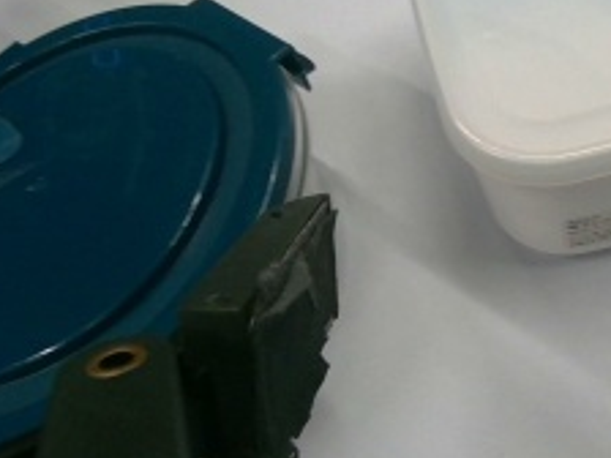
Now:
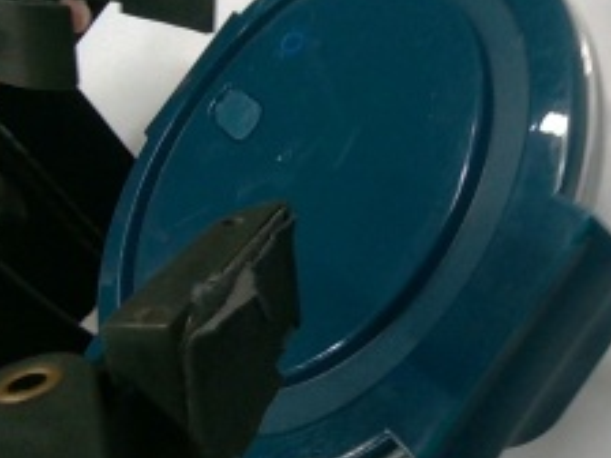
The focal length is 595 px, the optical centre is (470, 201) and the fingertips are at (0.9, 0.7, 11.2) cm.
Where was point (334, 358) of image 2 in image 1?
[44, 361]
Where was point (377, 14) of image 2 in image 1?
[145, 82]
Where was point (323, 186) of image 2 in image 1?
[63, 218]
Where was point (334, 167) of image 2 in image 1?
[77, 204]
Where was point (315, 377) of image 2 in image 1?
[17, 380]
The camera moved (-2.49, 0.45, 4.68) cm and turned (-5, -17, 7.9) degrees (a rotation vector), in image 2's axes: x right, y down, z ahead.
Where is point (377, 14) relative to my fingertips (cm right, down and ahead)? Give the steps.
In image 1: (145, 82)
Lens distortion: small
Without the rotation = (145, 82) rotated by (5, 17, -7.9) degrees = (329, 73)
Disparity in y = 73 − 14 = 59 px
Pixels from centre = 73 − 201 = -128 px
Depth = (focal length × move down − pixels from centre × move ahead) ÷ disparity = (595 × 0.45 − (-128) × 4.68) ÷ 59 = (267.75 − (-599.04)) ÷ 59 = 866.79 ÷ 59 = 14.7 cm
Right of the camera = (x − centre x) × depth ÷ focal length = (377 − 470) × 14.7 ÷ 595 = -2.3 cm
Down from the camera = (y − centre y) × depth ÷ focal length = (14 − 201) × 14.7 ÷ 595 = -4.6 cm
From the fingertips = (right, down, depth) − fingertips = (-2.3, -4.6, 14.7) − (0.9, 0.7, 11.2) = (-3.2, -5.3, 3.5) cm
Between the fingers? no
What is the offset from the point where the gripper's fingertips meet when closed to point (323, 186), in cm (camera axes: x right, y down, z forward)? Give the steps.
In image 1: (63, 218)
Lens distortion: small, but the shift is too small to rely on once the turn is undone
Estimated depth ≈ 13.5 cm
Right of the camera = (x − centre x) × depth ÷ focal length = (323 − 470) × 13.5 ÷ 595 = -3.3 cm
Down from the camera = (y − centre y) × depth ÷ focal length = (186 − 201) × 13.5 ÷ 595 = -0.3 cm
From the fingertips = (right, down, depth) − fingertips = (-3.3, -0.3, 13.5) − (0.9, 0.7, 11.2) = (-4.2, -1.0, 2.3) cm
Between the fingers? no
